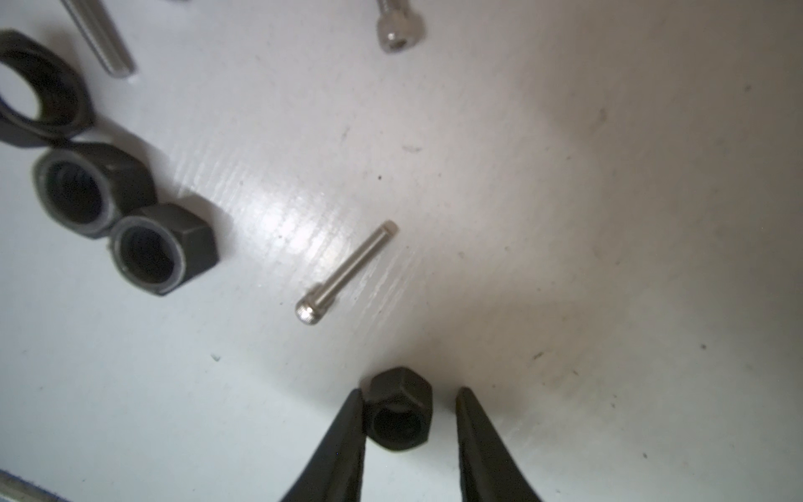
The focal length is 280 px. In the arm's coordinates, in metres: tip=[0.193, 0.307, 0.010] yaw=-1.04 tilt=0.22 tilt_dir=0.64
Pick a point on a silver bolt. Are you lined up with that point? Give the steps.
Silver bolt: pixel (310, 307)
Spot straight below the gripper: (407, 404)
Error right in the picture: about -0.028 m
Error up in the picture: about 0.036 m
Picture right, in the arm's axes = (cos(yaw), sin(yaw)) = (cos(-1.04), sin(-1.04)) = (0.506, -0.862)
Picture up, in the arm's axes = (-sin(yaw), cos(yaw)) = (0.862, 0.506)
Move = error right * picture right + error up * picture up = -0.028 * (0.506, -0.862) + 0.036 * (0.862, 0.506) = (0.017, 0.042) m
Target = tip + move = (0.193, 0.307) + (0.017, 0.042) = (0.210, 0.349) m
Distance to move = sqrt(0.017^2 + 0.042^2) = 0.045 m
Lined up (within 0.02 m)? 0.045 >= 0.02, so no
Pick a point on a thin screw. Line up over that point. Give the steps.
Thin screw: pixel (121, 65)
Spot straight below the gripper: (407, 404)
Error right in the picture: about -0.070 m
Error up in the picture: about 0.096 m
Picture right, in the arm's axes = (cos(yaw), sin(yaw)) = (cos(-1.04), sin(-1.04)) = (0.506, -0.862)
Picture up, in the arm's axes = (-sin(yaw), cos(yaw)) = (0.862, 0.506)
Move = error right * picture right + error up * picture up = -0.070 * (0.506, -0.862) + 0.096 * (0.862, 0.506) = (0.047, 0.109) m
Target = tip + move = (0.193, 0.307) + (0.047, 0.109) = (0.240, 0.416) m
Distance to move = sqrt(0.047^2 + 0.109^2) = 0.119 m
Lined up before the move (within 0.02 m)? 0.119 >= 0.02, so no
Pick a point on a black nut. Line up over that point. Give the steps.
Black nut: pixel (400, 391)
Spot straight below the gripper: (407, 404)
Error right in the picture: about -0.002 m
Error up in the picture: about 0.013 m
Picture right, in the arm's axes = (cos(yaw), sin(yaw)) = (cos(-1.04), sin(-1.04)) = (0.506, -0.862)
Picture up, in the arm's axes = (-sin(yaw), cos(yaw)) = (0.862, 0.506)
Move = error right * picture right + error up * picture up = -0.002 * (0.506, -0.862) + 0.013 * (0.862, 0.506) = (0.010, 0.008) m
Target = tip + move = (0.193, 0.307) + (0.010, 0.008) = (0.203, 0.315) m
Distance to move = sqrt(0.010^2 + 0.008^2) = 0.013 m
Lined up before the move (within 0.02 m)? 0.013 < 0.02, so yes
